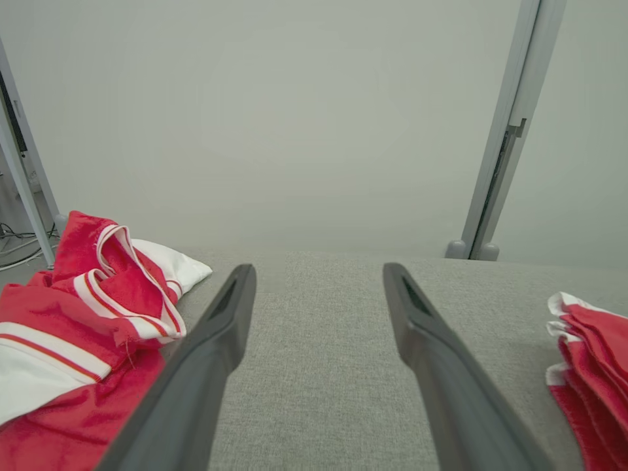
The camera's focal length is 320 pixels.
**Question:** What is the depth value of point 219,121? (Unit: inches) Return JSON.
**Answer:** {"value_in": 26.4}

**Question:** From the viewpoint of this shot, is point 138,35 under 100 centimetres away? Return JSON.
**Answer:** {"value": true}

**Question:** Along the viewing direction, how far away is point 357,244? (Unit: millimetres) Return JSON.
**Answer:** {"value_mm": 759}

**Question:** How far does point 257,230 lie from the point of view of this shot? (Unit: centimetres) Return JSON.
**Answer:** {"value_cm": 77.5}

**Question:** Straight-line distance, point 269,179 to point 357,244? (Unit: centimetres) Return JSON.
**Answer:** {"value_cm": 25.0}

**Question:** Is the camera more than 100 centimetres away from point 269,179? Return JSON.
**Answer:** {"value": false}

